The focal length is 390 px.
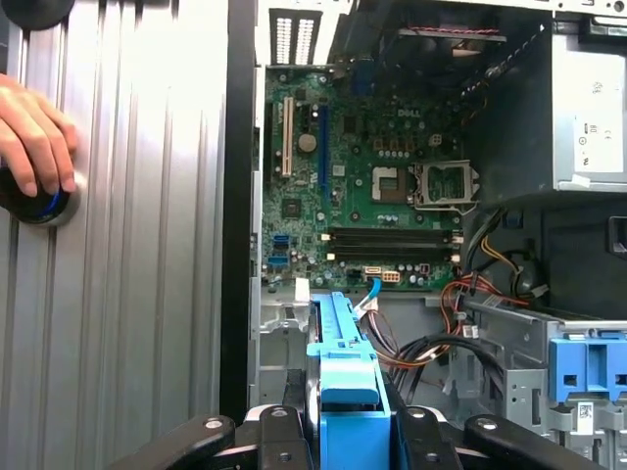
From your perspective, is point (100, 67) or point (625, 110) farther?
point (100, 67)

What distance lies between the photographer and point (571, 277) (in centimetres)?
41.2

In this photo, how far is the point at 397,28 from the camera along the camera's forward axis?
0.307m

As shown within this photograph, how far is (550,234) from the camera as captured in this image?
17.80 inches

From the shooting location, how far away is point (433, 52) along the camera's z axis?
336mm

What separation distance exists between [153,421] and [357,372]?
1.288ft

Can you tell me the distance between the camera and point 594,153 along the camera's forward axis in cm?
31.2

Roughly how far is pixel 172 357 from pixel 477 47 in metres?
0.430

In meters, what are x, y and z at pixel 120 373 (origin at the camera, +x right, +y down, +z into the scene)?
(-0.213, 0.147, 0.423)

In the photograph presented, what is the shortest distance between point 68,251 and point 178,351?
164 mm

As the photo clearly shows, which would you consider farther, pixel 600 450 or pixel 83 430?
pixel 83 430

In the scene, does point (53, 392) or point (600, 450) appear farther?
point (53, 392)

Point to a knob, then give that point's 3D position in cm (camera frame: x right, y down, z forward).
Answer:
(39,204), at (-27.7, -3.6, 38.8)

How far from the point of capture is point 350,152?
436 millimetres

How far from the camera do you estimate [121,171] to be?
1.411 ft

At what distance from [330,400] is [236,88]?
229 mm

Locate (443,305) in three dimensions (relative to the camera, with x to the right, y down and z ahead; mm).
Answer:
(145, 73, 432)

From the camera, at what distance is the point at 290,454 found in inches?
3.50
